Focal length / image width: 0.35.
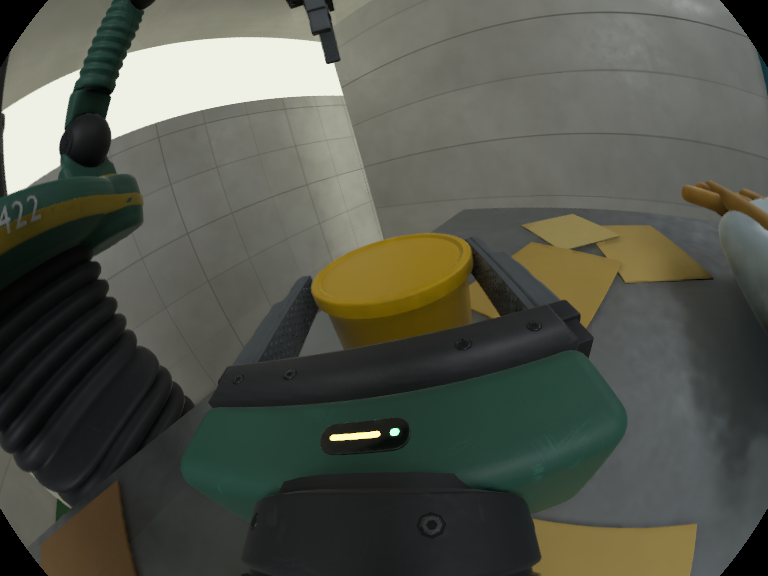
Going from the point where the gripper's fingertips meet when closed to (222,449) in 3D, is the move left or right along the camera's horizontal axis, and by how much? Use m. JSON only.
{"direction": "left", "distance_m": 0.044}

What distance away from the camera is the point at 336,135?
6.166ft

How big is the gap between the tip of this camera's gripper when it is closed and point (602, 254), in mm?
298

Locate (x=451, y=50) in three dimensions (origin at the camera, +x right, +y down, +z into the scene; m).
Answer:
(0.343, -1.205, 0.944)

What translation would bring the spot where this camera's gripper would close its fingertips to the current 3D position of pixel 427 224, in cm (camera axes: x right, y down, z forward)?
(26.8, -38.6, 143.5)

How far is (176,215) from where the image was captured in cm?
110.8

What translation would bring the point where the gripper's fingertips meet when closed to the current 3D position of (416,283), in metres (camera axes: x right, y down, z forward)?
(0.013, 0.009, -0.052)

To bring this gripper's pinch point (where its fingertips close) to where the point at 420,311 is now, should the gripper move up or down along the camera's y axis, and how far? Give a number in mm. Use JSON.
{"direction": "down", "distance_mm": 23}

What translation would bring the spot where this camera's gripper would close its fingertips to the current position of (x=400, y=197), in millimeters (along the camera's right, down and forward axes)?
(102, -567, 1452)

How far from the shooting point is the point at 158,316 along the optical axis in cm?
107.8

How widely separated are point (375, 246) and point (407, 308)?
97 millimetres

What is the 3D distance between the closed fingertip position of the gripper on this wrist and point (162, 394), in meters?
0.343

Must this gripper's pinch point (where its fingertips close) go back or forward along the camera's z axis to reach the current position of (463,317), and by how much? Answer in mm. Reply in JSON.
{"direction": "back", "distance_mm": 33}

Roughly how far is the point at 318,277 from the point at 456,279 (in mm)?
91

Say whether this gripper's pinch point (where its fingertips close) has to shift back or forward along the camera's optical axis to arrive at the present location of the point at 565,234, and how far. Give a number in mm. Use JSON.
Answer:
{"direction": "forward", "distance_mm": 154}

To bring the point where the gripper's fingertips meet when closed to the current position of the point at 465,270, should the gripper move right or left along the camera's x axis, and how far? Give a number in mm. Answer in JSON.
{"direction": "right", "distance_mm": 39}

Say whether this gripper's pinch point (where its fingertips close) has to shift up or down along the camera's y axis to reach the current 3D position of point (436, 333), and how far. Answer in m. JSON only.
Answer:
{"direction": "down", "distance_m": 0.024}

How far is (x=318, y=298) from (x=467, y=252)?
8.8cm

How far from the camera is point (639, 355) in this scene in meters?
0.130

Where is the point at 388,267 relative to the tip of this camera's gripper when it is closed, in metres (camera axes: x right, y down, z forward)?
(-0.001, -0.001, -0.023)
